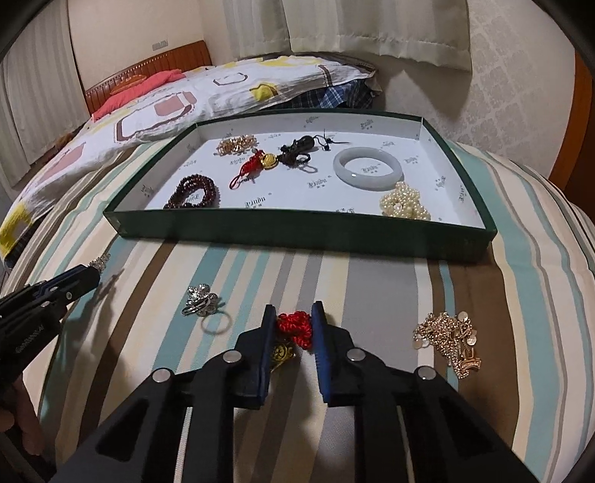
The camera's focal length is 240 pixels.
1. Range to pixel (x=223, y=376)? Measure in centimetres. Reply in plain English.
The camera sees pixel (x=223, y=376) at a depth of 6.1 centimetres.
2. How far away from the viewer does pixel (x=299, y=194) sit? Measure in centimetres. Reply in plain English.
Measured from the camera, pixel (x=299, y=194) is 19.9 centimetres away.
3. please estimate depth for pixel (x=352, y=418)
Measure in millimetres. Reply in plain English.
Looking through the camera, pixel (x=352, y=418) is about 86 millimetres away.
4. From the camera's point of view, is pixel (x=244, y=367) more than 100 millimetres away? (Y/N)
N
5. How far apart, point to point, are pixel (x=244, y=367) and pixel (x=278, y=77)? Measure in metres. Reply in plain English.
From pixel (x=244, y=367) to pixel (x=278, y=77) it is 0.783 metres.
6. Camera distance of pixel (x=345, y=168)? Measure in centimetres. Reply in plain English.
Pixel (x=345, y=168) sits 22.2 centimetres from the camera.
